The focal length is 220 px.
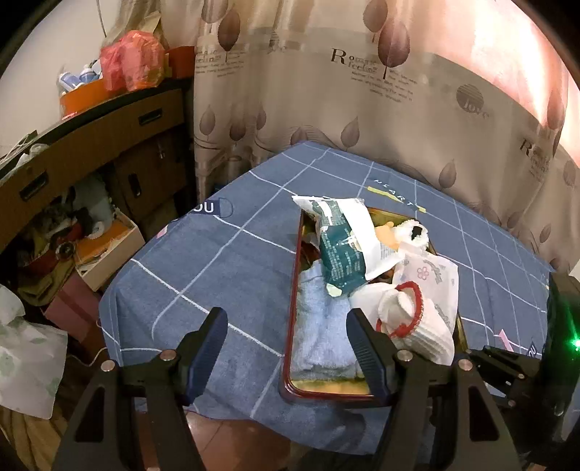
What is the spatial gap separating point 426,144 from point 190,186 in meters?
0.88

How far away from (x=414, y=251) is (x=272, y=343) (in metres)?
0.18

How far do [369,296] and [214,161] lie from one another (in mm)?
666

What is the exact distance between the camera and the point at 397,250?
0.23 meters

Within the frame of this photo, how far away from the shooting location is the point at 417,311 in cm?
13.4

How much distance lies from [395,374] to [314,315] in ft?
0.40

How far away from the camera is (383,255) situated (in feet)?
0.64

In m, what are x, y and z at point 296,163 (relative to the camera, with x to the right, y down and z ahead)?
(0.023, -0.188, 0.457)

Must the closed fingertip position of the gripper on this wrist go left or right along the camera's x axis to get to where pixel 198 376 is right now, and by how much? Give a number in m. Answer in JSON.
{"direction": "left", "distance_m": 0.032}

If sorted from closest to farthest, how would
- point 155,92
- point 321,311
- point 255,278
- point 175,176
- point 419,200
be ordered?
1. point 321,311
2. point 255,278
3. point 419,200
4. point 155,92
5. point 175,176

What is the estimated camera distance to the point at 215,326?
0.10 metres

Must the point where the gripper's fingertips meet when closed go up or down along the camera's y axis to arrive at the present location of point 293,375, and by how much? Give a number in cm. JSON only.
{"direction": "down", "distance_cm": 6.8}

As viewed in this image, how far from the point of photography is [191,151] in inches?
30.07

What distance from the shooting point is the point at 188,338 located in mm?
82

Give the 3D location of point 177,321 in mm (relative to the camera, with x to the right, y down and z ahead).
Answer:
(-107, 71, 195)

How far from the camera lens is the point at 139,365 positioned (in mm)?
64

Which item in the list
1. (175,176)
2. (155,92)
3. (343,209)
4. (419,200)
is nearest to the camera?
(343,209)

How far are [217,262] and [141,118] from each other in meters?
0.60

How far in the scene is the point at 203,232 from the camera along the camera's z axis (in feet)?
0.94

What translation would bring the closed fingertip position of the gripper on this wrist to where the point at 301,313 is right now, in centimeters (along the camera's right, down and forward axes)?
(1.4, 2.1, 6.1)

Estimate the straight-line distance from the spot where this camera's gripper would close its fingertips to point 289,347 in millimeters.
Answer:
41

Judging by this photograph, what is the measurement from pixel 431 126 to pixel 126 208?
975mm

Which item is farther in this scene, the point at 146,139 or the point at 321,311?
the point at 146,139

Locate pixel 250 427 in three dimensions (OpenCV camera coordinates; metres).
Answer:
(-0.030, 0.149, 0.142)

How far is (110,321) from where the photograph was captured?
213 mm

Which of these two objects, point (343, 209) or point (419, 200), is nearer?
point (343, 209)
